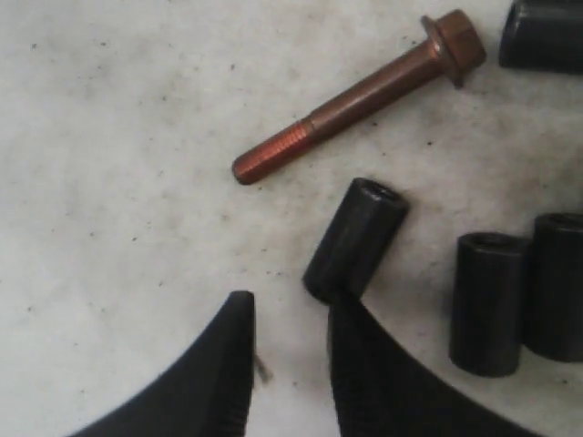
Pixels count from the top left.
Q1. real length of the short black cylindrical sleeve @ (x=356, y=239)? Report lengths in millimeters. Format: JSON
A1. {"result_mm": 37}

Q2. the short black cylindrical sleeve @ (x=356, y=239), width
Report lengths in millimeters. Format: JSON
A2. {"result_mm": 16}

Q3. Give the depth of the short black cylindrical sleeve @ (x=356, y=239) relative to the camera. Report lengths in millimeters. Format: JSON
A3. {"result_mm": 119}

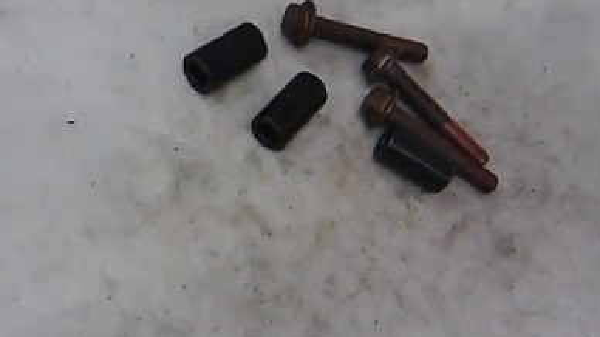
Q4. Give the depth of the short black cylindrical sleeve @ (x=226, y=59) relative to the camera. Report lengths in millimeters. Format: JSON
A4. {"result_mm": 318}

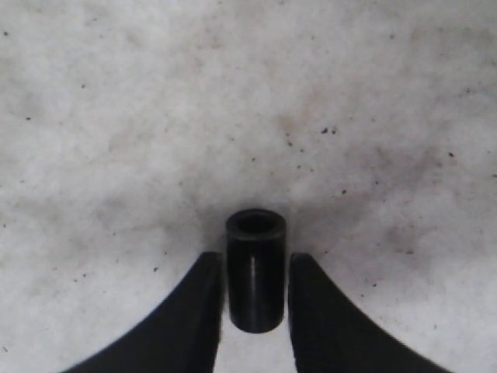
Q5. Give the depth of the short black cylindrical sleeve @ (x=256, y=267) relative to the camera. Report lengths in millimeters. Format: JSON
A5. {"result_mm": 106}

